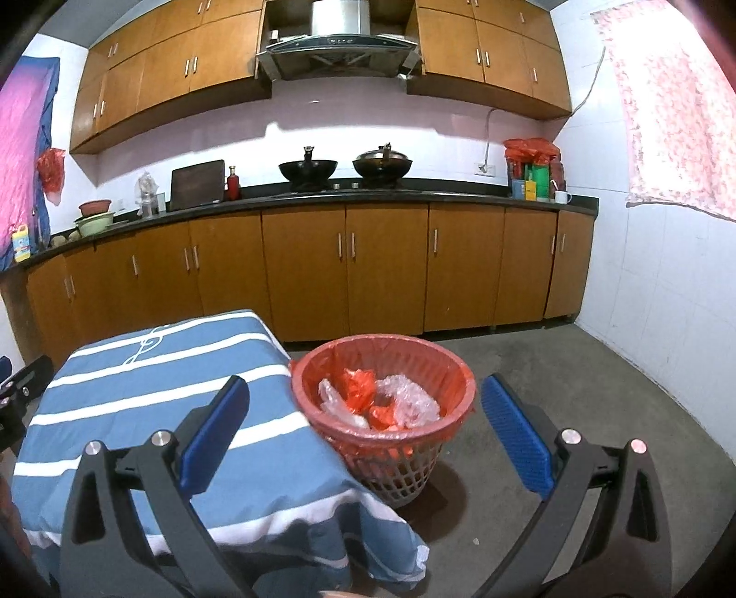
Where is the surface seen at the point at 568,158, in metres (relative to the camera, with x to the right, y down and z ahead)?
(1.393, -0.980, 1.398)

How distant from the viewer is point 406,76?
4.643 ft

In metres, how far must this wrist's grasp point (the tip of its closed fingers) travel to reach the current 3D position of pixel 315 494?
0.20

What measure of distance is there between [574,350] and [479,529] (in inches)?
47.18

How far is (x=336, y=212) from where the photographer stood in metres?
1.19

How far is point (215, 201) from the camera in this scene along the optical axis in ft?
5.04

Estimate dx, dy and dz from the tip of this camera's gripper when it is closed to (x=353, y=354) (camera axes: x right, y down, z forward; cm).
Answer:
(-2.7, 6.7, 40.8)

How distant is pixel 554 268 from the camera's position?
53.62 inches

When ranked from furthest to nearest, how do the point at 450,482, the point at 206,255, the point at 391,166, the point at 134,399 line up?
the point at 391,166
the point at 206,255
the point at 450,482
the point at 134,399

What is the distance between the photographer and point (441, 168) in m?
1.66

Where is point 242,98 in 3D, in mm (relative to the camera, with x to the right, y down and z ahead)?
(-774, -1260, 1309)

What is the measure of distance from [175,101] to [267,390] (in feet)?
5.76

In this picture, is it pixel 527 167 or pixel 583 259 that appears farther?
pixel 527 167

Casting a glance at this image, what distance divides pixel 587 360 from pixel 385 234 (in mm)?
1269

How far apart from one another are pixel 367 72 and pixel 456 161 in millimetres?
835

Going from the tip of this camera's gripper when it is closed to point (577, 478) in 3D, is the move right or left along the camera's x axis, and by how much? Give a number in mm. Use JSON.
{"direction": "right", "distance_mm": 57}

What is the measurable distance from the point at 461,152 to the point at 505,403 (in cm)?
193.9

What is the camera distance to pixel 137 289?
1.19 metres

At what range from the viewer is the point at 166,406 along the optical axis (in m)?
0.33

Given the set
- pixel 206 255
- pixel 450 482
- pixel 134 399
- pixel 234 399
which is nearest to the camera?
pixel 234 399

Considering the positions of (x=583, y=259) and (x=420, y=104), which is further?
(x=420, y=104)

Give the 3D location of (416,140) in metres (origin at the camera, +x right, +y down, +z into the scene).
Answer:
(0.318, -1.026, 1.592)

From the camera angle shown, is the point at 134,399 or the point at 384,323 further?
the point at 384,323

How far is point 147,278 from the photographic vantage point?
117.7 centimetres

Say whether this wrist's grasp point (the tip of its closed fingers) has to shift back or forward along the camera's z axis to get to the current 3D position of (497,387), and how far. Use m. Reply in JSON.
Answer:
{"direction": "back", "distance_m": 0.026}

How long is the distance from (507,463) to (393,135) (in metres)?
1.80

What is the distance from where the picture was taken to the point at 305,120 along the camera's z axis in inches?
58.62
